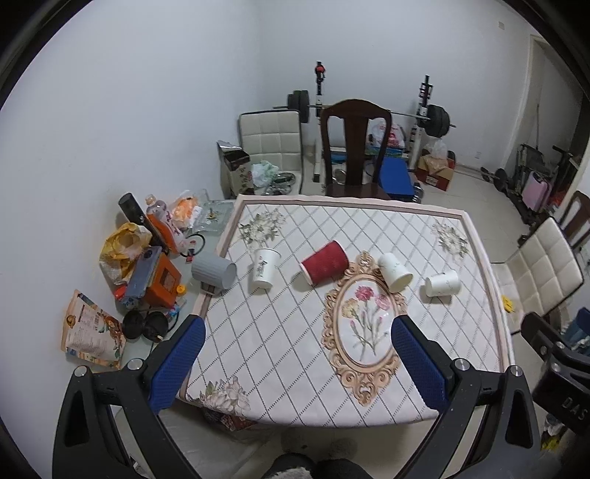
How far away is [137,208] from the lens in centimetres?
52.4

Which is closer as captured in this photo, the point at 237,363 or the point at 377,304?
the point at 237,363

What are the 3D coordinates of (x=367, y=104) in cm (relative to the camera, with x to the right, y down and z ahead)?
(38.9, -80.5, 102.2)

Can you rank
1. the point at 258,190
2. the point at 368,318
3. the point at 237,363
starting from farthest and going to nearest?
the point at 258,190 > the point at 368,318 > the point at 237,363

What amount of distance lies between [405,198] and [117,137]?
6.053 feet

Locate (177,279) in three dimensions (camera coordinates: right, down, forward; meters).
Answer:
(-0.350, 0.087, 0.598)

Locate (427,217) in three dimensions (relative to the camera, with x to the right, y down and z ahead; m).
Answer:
(0.467, -0.117, 0.708)

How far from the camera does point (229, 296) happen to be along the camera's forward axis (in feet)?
1.883

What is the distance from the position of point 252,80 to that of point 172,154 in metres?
1.147

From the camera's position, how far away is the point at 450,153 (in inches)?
75.88

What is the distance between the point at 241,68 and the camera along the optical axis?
44.93 inches

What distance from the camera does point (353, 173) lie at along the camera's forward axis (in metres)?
1.305

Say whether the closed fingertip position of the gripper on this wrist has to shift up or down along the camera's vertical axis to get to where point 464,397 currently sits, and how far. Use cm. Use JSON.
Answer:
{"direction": "down", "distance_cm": 1.8}

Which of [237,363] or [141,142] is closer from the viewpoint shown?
[237,363]

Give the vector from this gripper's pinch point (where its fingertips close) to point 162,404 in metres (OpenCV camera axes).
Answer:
(-0.054, 0.028, -0.067)

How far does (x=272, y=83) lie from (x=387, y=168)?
1373 millimetres

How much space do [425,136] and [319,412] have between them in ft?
7.851

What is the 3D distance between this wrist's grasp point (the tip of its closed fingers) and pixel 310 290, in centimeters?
44.8

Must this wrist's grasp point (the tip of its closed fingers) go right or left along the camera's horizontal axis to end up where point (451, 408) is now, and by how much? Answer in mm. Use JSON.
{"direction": "right", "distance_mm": 52}

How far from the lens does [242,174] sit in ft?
3.797

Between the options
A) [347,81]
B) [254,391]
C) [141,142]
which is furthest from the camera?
[347,81]

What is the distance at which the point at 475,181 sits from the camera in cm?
207.0

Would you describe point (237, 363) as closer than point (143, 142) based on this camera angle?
Yes

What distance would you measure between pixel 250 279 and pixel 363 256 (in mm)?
323

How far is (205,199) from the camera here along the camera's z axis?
0.789 m

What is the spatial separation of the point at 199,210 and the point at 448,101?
254.9 cm

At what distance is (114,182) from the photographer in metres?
0.480
